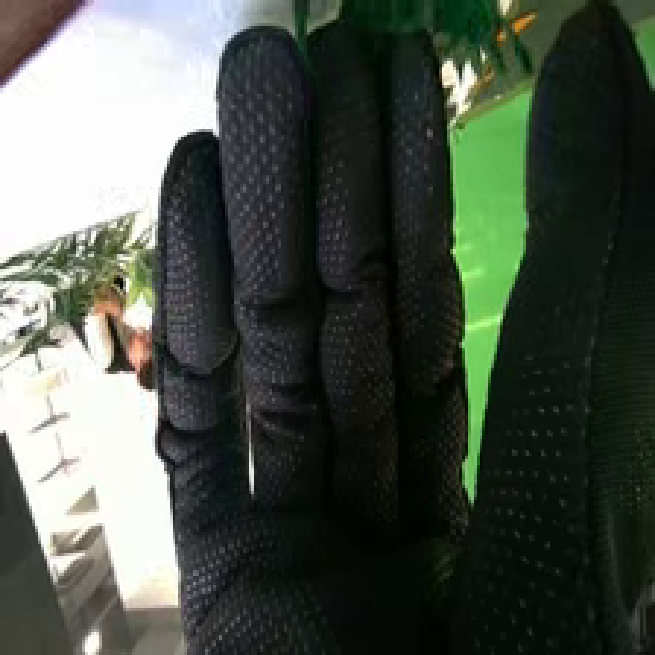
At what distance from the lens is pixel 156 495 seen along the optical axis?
10.324 feet

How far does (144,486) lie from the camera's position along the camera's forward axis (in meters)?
3.152

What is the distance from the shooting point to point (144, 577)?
10.770ft

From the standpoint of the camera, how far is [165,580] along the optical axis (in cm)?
324.8

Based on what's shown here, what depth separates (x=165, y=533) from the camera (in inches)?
125.33

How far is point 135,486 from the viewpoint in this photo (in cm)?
316.5

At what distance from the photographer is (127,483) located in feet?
10.423

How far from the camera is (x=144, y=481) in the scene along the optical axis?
3.144 meters
